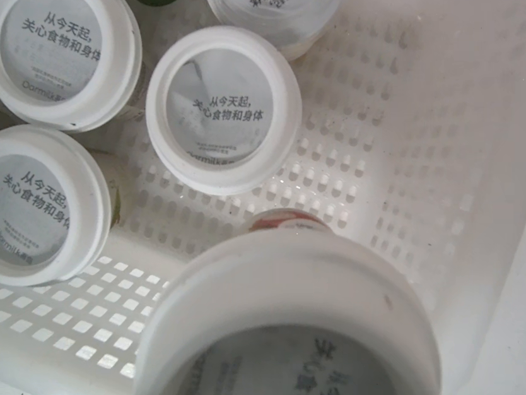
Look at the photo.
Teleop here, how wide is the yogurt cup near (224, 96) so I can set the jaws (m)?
0.070
